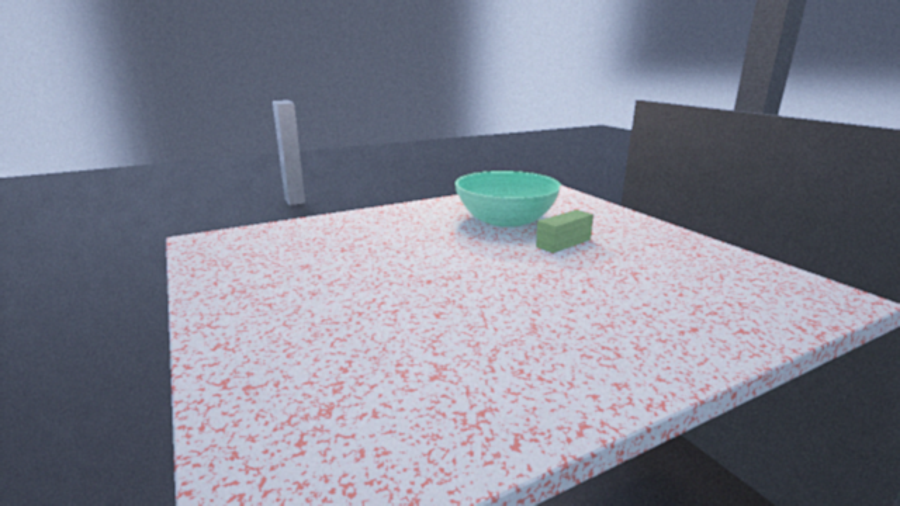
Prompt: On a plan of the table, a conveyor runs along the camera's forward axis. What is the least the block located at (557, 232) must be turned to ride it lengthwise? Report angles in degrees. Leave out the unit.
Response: 51

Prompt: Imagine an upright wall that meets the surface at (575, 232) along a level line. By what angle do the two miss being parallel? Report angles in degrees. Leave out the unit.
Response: 0

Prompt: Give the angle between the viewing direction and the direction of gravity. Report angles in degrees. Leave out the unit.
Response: 68

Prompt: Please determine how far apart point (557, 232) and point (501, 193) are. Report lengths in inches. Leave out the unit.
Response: 10

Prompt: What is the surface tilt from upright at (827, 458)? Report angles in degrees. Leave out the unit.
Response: 0

